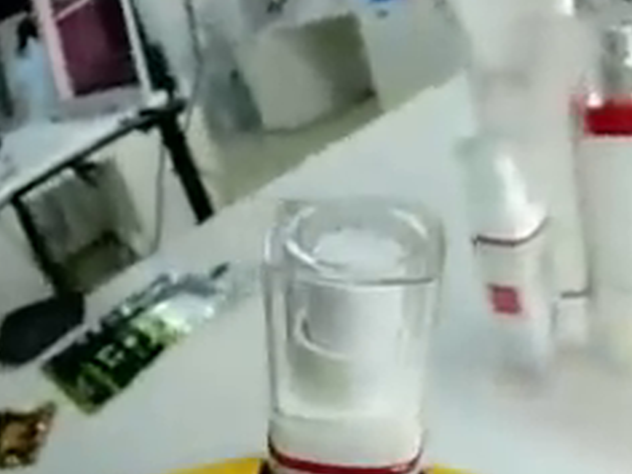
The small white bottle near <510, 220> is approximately 31 mm in width.
